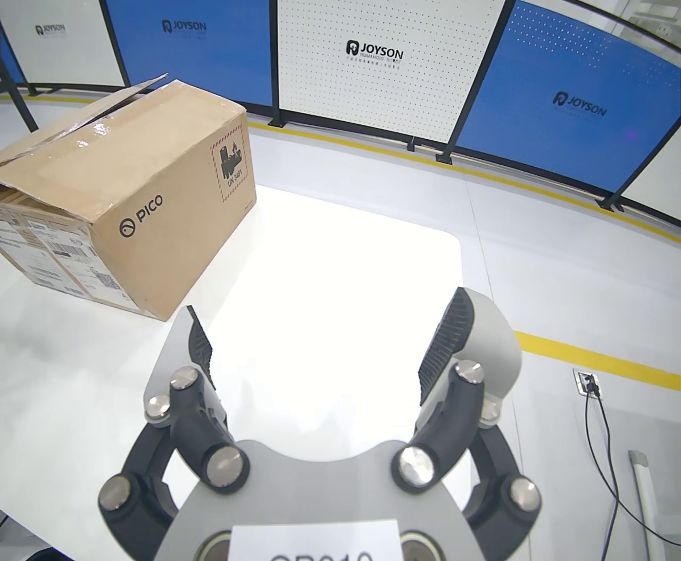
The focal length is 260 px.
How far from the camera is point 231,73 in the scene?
202.6cm

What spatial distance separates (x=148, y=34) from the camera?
1.85m

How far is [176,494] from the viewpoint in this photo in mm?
238

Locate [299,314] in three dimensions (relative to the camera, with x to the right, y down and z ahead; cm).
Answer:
(-4.4, 4.3, 36.8)

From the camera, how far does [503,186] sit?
6.352ft

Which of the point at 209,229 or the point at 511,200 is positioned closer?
the point at 209,229

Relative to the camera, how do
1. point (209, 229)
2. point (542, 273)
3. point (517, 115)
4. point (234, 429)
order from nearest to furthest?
1. point (234, 429)
2. point (209, 229)
3. point (542, 273)
4. point (517, 115)

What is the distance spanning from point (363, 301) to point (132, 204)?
302mm

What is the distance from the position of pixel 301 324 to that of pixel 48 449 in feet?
0.95

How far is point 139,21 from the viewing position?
1777 millimetres

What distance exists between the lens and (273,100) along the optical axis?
213.4cm

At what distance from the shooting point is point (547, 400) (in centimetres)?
95.4

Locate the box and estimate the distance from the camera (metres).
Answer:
(123, 197), 0.234 metres

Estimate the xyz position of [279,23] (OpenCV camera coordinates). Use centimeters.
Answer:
(-35.9, -191.0, 170.9)

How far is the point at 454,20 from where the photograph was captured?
1490 mm

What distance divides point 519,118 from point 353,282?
2372mm

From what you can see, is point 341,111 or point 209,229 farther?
point 341,111

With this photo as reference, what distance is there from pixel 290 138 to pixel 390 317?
2136mm
